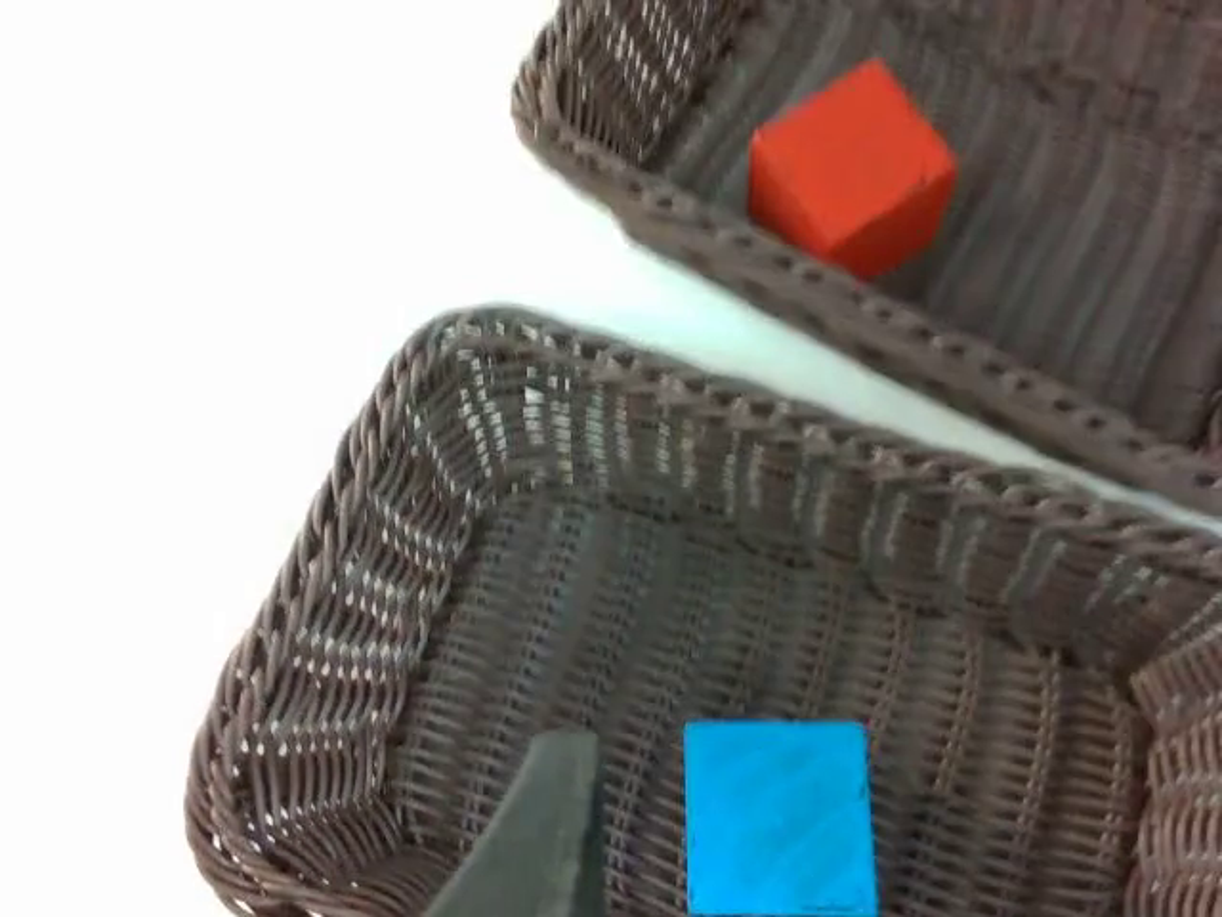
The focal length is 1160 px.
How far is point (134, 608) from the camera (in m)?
0.410
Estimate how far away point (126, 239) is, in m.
0.466
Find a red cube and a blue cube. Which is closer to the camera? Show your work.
Red cube: pixel (848, 169), depth ≈ 38.0 cm
Blue cube: pixel (778, 816), depth ≈ 31.3 cm
Compare the depths: 31.3 < 38.0
Answer: blue cube
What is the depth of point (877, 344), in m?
0.359
